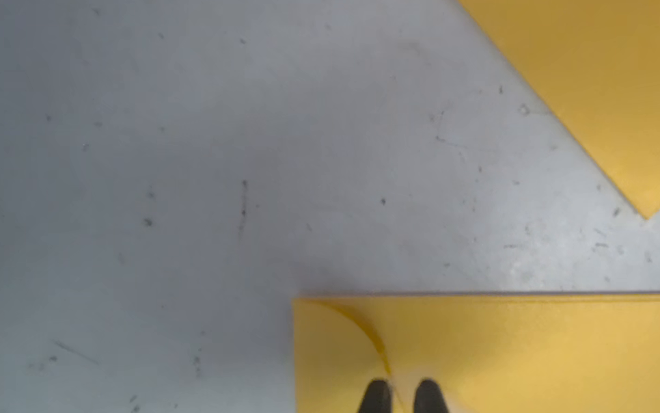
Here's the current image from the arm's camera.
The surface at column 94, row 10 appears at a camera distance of 4.2 in.
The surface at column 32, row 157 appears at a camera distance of 4.7 in.
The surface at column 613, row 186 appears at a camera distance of 3.9 in.
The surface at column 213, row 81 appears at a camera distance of 4.2 in.
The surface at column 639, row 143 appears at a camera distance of 3.8 in.
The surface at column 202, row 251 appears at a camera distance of 4.7 in.
